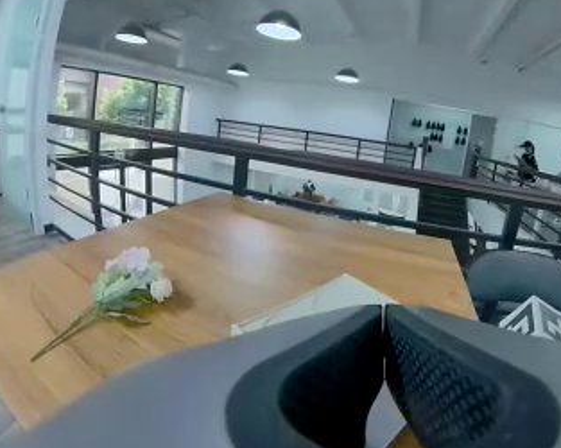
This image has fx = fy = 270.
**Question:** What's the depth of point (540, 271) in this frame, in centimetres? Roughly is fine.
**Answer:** I'd estimate 66 centimetres.

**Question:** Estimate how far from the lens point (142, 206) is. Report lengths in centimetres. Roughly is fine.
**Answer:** Depth: 542 centimetres.

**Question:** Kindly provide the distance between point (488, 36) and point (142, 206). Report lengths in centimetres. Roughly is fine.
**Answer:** Somewhere around 753 centimetres.

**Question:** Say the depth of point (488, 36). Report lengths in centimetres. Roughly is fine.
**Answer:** About 331 centimetres from the camera.

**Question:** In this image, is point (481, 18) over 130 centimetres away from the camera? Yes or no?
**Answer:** yes

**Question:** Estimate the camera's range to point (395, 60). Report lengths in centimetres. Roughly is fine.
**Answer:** Looks like 497 centimetres.

